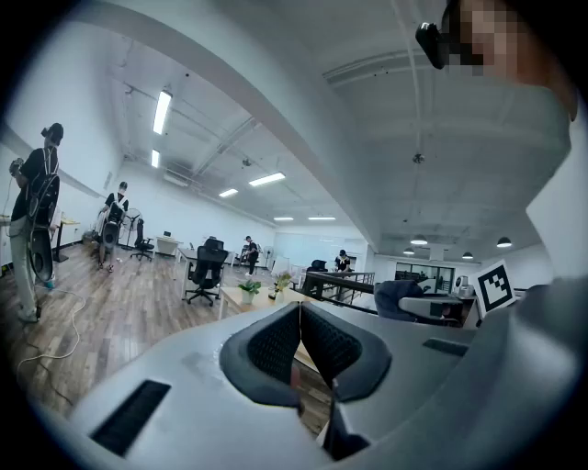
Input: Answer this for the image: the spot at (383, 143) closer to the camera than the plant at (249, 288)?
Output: No
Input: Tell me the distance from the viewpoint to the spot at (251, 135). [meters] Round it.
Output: Roughly 2.7 m
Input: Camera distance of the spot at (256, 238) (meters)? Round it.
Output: Roughly 6.6 m
